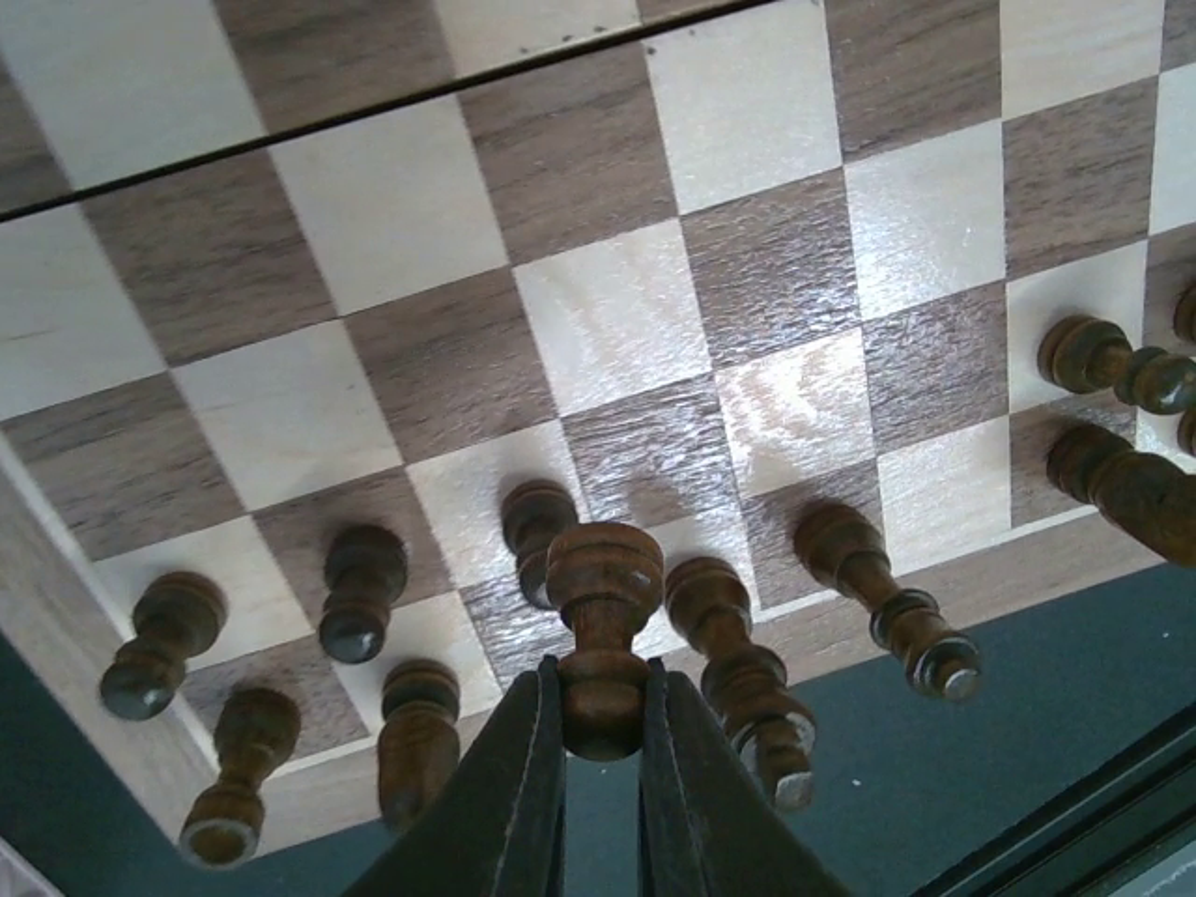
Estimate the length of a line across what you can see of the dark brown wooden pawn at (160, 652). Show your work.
Real span: about 2.8 cm
Endpoints: (127, 719), (198, 577)
Span in the image = sqrt((198 - 127)^2 + (719 - 577)^2) = 159 px
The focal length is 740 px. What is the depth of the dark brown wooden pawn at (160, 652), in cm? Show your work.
Distance from the camera = focal length * real span / span in the image = 740 * 2.8 / 159 = 13.0 cm
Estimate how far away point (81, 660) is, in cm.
14.4
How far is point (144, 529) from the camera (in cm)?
13.5
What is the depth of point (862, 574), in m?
0.143
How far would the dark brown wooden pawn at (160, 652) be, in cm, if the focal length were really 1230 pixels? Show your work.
Distance from the camera = focal length * real span / span in the image = 1230 * 2.8 / 159 = 21.7 cm
